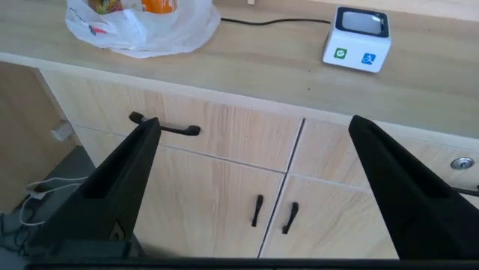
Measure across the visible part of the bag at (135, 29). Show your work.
Real size ≈ 24.2 cm
Edges: (69, 29), (215, 29)
Apparent size = 215 - 69 = 146 px
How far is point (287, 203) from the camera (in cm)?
53.8
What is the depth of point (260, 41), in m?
0.467
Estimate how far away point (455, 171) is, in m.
0.366
